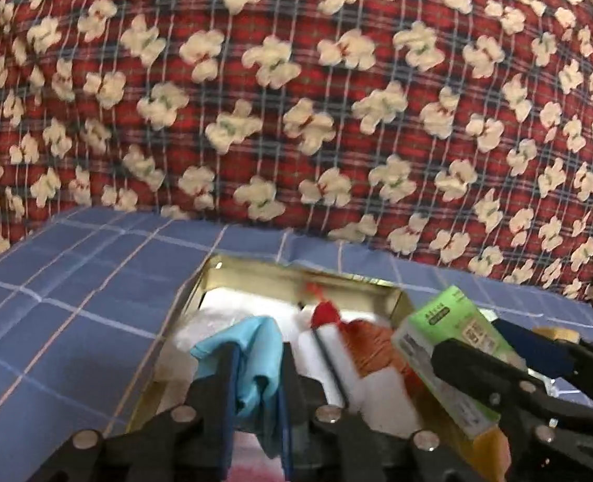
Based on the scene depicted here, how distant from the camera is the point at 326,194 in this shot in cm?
46.8

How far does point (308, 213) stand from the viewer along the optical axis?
48.4 centimetres

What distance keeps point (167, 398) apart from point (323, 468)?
123 mm

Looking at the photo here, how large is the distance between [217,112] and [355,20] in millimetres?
234

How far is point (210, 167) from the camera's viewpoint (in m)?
0.447

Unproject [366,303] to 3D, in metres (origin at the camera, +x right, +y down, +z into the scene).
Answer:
(0.073, 0.062, 0.319)

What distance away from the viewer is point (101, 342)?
224 millimetres

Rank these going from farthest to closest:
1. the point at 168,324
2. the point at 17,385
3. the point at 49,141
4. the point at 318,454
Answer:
the point at 49,141, the point at 168,324, the point at 17,385, the point at 318,454

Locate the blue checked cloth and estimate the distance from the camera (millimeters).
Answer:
(4, 333), 188 millimeters

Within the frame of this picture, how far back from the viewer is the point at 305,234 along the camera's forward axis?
504mm

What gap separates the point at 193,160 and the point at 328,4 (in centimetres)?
29.9

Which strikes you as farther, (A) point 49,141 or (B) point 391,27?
(A) point 49,141

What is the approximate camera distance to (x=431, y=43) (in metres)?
0.360

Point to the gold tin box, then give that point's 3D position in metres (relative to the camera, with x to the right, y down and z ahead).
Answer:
[401,304], at (0.105, 0.060, 0.299)

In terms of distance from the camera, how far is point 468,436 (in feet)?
0.369

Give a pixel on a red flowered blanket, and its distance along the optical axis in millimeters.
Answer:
[292, 72], 381 millimeters

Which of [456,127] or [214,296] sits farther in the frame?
[456,127]

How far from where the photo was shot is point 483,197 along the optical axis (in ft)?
1.558

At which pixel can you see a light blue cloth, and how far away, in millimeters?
(260, 359), 98 millimeters

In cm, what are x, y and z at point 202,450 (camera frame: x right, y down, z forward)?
(-2.1, 5.0, 6.2)

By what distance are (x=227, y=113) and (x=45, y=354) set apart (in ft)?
1.196
